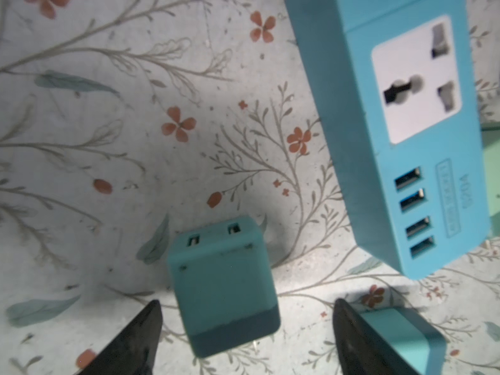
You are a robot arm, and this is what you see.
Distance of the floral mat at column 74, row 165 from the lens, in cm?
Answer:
9.2
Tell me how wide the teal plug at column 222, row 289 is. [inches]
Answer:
1.5
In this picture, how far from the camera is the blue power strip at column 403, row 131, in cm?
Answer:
8.2
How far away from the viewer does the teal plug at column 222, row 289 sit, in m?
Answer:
0.087
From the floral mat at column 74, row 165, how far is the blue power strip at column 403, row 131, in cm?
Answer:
13.6
